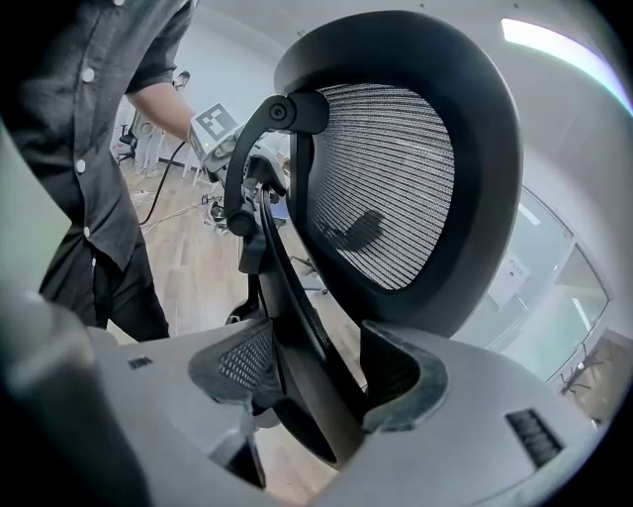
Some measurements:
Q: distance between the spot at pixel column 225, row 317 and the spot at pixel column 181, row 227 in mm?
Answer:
982 mm
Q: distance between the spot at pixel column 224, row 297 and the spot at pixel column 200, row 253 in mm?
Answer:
457 mm
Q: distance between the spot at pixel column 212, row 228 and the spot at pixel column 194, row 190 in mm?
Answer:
860 mm
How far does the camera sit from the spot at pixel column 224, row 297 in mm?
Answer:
950 mm
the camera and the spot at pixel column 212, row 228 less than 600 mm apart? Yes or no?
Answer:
no
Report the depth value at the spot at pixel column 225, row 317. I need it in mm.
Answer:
857 mm
